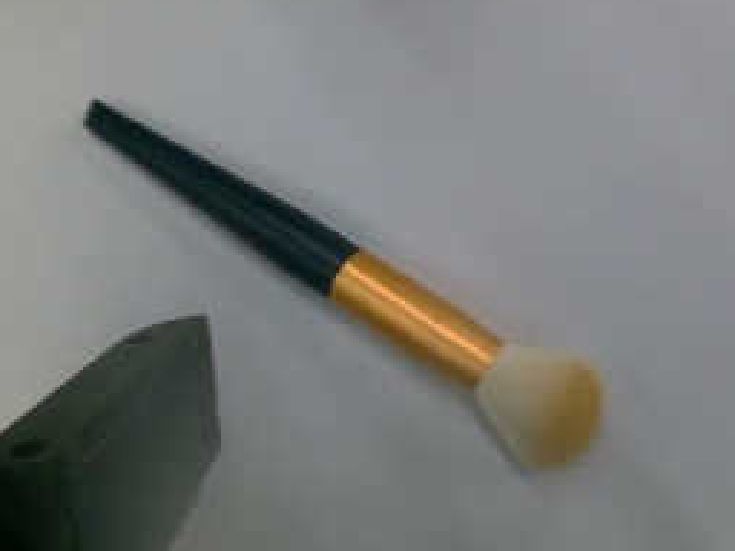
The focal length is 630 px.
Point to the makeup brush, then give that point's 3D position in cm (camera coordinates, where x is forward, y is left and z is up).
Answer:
(348, 288), at (16.5, 0.4, -0.3)

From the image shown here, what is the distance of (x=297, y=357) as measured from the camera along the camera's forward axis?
180 millimetres

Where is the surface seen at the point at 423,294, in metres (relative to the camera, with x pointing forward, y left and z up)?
(0.161, -0.015, -0.005)

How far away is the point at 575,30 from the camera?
18.6 centimetres

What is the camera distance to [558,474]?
0.163 meters

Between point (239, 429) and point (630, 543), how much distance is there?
11.1 centimetres

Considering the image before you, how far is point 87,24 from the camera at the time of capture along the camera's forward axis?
20.9 centimetres

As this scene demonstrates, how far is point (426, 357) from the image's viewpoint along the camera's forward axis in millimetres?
161

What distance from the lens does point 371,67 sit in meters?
0.193

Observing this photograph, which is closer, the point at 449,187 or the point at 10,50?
the point at 449,187

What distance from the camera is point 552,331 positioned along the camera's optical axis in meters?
0.170

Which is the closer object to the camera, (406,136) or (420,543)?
(420,543)

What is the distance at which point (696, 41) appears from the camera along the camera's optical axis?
0.180 metres

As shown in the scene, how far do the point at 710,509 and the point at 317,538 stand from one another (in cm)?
10.7

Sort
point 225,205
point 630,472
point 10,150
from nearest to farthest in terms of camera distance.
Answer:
point 630,472, point 225,205, point 10,150

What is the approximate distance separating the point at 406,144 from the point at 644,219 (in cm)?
7.3

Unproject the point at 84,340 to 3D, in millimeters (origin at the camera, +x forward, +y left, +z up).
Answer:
(190, 81, -19)

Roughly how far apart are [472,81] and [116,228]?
11.5 cm
